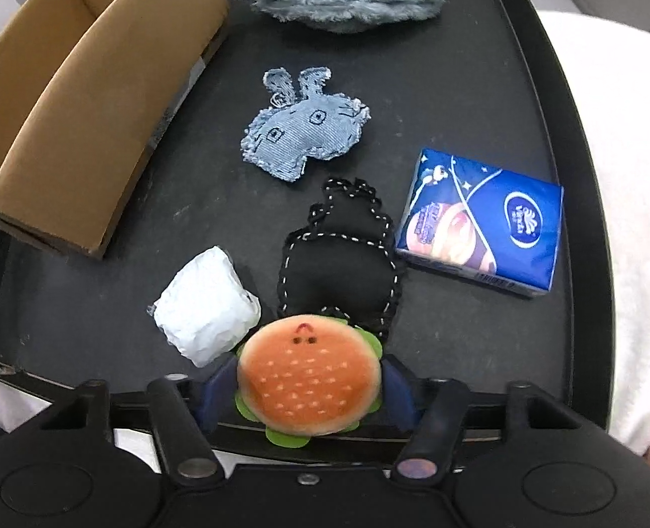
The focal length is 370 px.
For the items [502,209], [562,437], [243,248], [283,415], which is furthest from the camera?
[243,248]

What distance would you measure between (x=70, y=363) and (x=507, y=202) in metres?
0.254

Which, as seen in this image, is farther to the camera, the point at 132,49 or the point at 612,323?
the point at 132,49

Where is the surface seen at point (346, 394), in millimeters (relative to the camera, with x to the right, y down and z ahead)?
(7, 42, 116)

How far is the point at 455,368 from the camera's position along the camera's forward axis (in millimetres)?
150

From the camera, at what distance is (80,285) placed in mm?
197

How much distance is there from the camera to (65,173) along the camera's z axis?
0.486 ft

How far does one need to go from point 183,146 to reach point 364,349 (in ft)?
0.552

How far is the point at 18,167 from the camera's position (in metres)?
0.121

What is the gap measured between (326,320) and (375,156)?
9.9 centimetres

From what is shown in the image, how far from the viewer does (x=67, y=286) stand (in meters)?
0.199

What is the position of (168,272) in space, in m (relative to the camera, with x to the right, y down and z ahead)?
(-0.084, 0.004, 0.188)

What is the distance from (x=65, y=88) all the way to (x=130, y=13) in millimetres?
57

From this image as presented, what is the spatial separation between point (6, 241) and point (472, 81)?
36.5 centimetres

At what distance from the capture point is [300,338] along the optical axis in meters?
0.123

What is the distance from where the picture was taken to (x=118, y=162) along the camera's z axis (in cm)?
17.8

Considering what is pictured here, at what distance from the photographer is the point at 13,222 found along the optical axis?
131 mm

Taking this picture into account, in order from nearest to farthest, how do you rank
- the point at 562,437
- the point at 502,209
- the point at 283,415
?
the point at 562,437, the point at 283,415, the point at 502,209

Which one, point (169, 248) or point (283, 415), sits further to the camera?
point (169, 248)

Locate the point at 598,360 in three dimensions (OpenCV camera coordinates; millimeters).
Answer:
(119, 41, 125)

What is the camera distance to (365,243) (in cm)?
16.1

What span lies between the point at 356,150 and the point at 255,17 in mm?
156

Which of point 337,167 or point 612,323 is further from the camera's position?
point 337,167
